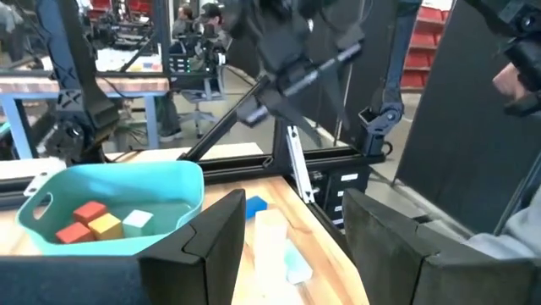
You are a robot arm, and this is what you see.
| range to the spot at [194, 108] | 3.221m |
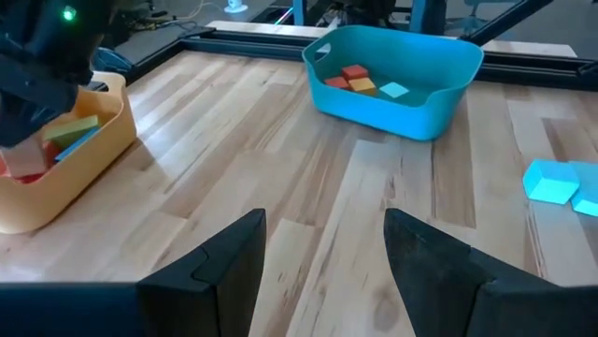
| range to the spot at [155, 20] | 3.506m |
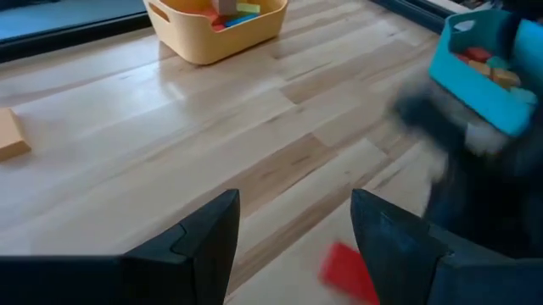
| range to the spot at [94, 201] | 0.248m |
